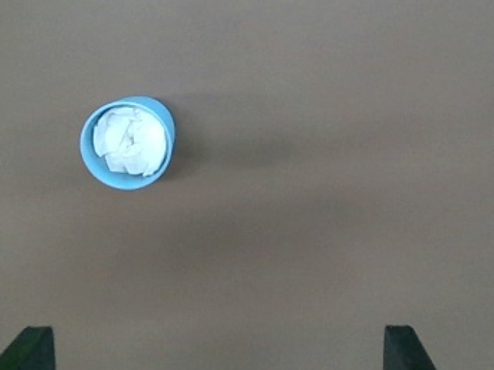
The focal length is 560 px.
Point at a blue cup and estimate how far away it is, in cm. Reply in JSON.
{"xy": [126, 182], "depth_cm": 50.1}
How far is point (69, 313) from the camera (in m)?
0.62
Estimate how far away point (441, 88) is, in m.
0.59
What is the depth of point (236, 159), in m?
0.59
